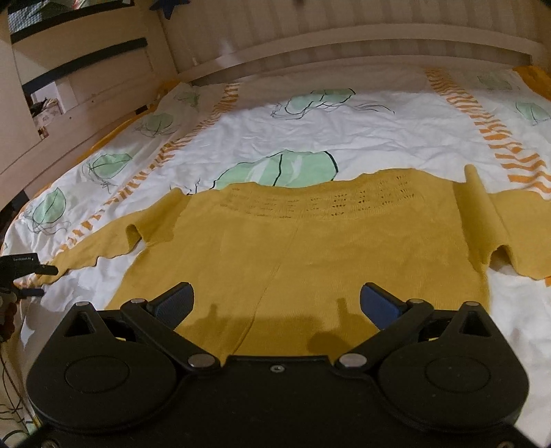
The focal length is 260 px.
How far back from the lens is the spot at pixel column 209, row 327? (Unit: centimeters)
21.5
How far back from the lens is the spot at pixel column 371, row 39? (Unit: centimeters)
78.9
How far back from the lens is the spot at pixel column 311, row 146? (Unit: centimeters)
47.8
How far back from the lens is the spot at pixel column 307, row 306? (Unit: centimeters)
20.7
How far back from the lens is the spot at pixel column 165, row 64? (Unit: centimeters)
114.1
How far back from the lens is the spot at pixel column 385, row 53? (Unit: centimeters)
83.6
